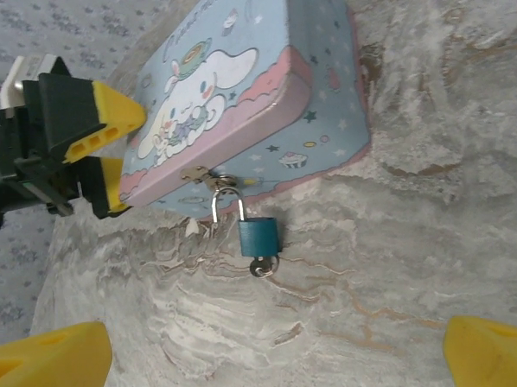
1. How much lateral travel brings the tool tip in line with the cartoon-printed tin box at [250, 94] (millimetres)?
Maybe 12 mm to the left.
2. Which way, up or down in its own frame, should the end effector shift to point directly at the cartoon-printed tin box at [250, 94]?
It's up.
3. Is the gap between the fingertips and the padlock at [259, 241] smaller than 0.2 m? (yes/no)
Yes.
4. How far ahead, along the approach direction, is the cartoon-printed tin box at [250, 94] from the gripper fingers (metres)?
That'd be 0.099 m.
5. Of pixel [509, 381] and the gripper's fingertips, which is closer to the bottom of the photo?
Pixel [509, 381] is closer to the bottom edge than the gripper's fingertips.
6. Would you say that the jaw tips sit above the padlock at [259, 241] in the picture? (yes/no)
No.
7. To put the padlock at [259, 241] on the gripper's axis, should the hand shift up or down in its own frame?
Move the gripper down.
